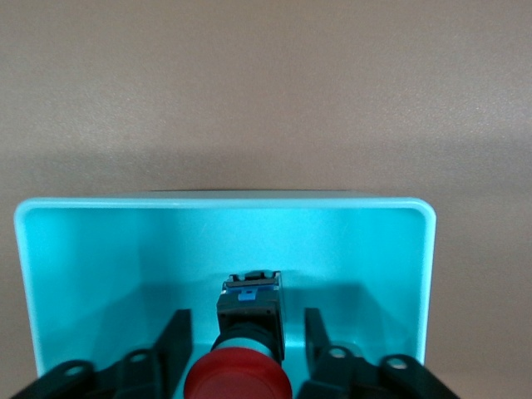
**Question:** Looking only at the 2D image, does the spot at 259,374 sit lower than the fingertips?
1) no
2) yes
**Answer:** 2

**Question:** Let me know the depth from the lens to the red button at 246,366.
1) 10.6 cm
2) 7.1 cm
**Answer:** 1

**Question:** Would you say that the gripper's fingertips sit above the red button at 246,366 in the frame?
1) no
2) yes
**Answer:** 2

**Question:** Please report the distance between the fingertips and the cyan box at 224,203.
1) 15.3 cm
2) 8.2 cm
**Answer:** 2

